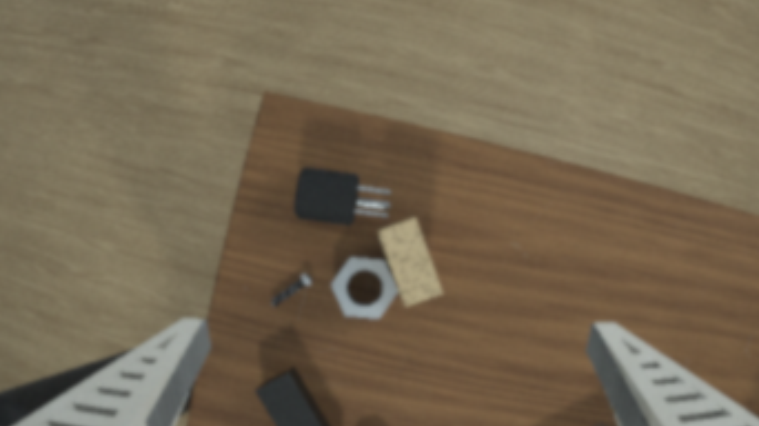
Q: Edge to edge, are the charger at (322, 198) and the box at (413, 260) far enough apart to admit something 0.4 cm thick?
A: Yes.
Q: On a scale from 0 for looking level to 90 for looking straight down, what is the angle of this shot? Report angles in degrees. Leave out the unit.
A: 85
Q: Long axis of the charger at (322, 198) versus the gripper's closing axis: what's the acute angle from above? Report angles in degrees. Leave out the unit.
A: 7
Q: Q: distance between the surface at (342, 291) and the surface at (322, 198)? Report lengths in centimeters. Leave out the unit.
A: 5.2
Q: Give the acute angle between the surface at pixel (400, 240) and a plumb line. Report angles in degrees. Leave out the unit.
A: 90
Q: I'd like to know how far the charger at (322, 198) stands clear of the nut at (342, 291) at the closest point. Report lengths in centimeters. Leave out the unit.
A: 1.7
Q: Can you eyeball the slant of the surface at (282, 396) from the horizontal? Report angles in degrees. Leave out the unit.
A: 1
